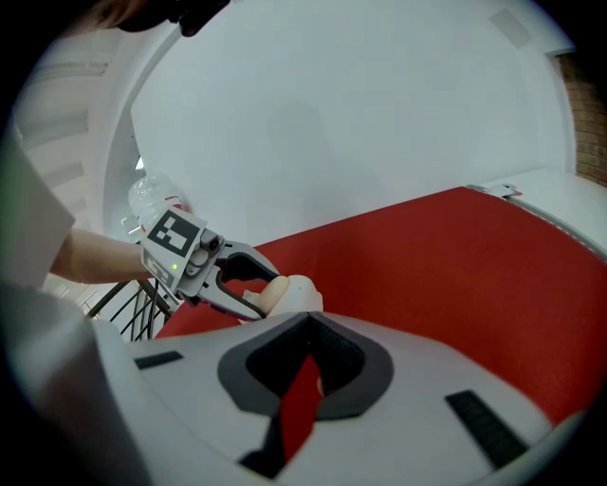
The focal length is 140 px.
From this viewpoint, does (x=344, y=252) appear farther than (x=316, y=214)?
No

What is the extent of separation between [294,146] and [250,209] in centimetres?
30.7

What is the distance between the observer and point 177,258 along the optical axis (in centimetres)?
13.9

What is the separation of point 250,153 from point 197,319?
59.0cm

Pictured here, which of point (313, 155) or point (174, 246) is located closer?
point (174, 246)

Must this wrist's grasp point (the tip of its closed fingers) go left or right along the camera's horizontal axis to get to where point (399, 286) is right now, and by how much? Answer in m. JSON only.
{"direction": "right", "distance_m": 0.164}

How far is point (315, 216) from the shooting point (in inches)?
21.84

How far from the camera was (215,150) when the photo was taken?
48.3cm

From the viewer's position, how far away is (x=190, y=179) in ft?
1.835

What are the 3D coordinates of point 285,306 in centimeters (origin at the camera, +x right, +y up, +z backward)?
(-2.6, -8.7, -18.1)

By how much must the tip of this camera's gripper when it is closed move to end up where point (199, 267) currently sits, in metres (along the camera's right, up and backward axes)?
(-0.133, 0.019, -0.057)

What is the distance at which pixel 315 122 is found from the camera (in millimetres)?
401

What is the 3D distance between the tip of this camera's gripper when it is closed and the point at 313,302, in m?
0.097

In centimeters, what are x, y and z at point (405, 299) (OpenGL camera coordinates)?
(15.2, -8.9, -18.4)

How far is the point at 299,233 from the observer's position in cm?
59.0

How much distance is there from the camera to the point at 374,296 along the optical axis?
0.216m

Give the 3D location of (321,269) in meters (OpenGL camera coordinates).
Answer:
(0.037, -0.067, -0.337)

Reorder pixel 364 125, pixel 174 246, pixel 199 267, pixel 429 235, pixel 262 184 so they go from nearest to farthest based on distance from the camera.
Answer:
pixel 174 246 < pixel 199 267 < pixel 429 235 < pixel 364 125 < pixel 262 184

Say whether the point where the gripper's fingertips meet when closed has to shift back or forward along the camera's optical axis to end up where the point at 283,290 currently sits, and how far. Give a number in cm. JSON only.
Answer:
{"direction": "forward", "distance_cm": 8.7}

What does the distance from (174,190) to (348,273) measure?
2.917 feet

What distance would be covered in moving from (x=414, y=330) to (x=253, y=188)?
62.3 cm

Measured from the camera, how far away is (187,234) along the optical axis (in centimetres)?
15.8

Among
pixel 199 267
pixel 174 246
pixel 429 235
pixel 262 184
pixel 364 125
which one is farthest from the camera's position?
pixel 262 184

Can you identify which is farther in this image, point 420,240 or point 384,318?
point 420,240

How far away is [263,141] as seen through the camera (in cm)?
45.2

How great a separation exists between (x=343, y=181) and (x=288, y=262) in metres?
0.335

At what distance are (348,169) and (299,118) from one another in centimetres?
24.7
